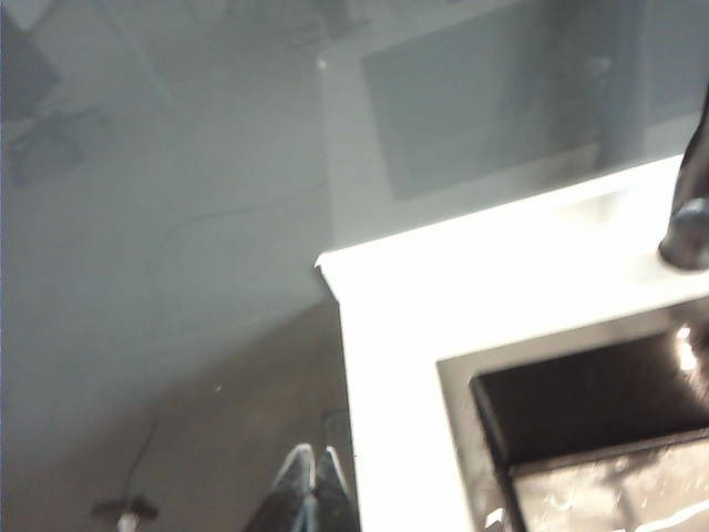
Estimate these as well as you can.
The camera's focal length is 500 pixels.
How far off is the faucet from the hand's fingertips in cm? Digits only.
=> 43.7
